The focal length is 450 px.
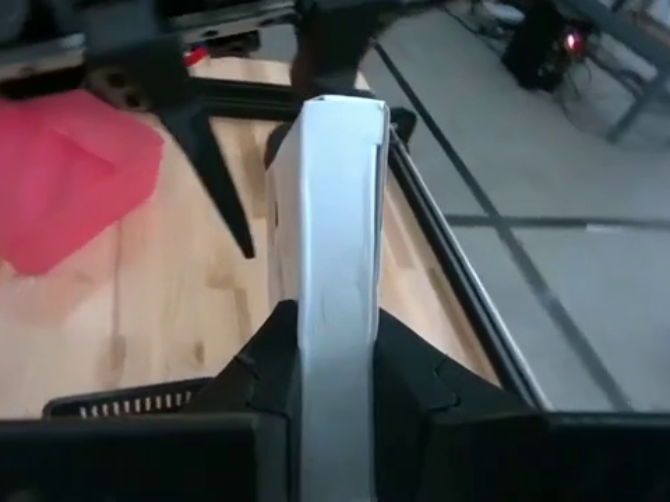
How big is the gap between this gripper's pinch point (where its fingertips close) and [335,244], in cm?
3.4

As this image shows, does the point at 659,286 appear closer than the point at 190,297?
No

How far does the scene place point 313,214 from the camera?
81mm

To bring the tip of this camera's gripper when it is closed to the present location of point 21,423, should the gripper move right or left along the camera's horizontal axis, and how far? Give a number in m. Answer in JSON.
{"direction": "left", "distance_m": 0.025}

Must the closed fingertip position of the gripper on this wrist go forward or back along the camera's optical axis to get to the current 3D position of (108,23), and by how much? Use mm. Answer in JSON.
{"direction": "forward", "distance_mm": 21}

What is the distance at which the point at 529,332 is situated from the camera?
1.761m

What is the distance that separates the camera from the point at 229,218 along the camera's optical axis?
15.9cm

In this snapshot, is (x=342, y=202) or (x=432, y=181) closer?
(x=342, y=202)

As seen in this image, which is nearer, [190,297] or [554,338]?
[190,297]

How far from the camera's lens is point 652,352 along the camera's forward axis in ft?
6.128

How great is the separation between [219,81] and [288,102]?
0.108m

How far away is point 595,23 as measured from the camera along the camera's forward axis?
336.1 centimetres

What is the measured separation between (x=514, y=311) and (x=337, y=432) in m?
1.876

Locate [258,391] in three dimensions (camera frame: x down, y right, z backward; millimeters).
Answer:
(20, -11, -64)

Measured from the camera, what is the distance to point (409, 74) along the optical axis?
125.70 inches

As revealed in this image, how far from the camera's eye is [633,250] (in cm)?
233.6

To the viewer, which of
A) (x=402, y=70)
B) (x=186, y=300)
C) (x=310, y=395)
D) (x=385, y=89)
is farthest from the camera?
(x=402, y=70)

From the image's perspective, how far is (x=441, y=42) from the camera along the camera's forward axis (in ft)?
12.405

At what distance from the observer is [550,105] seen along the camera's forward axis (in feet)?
11.240

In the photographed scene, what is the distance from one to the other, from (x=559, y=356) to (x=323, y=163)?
1869 millimetres

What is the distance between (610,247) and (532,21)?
2137mm

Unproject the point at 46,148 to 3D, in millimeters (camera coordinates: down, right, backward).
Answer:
(-121, -338, -500)

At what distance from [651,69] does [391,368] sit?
4.331 m

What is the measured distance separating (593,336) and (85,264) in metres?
1.912

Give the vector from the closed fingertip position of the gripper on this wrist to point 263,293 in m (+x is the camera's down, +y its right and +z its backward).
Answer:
(0.024, -0.072, -0.338)

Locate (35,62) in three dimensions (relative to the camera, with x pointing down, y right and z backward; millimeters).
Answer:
(-64, -101, -142)

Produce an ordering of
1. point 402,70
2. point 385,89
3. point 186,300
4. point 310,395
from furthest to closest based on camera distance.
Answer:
point 402,70, point 385,89, point 186,300, point 310,395
